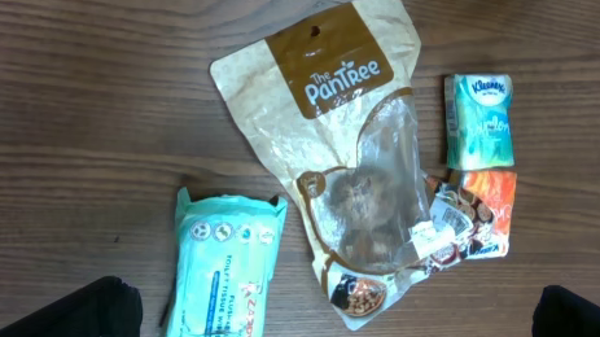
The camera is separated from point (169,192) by 308 millimeters.
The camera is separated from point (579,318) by 76 millimeters.
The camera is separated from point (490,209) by 327 millimeters.
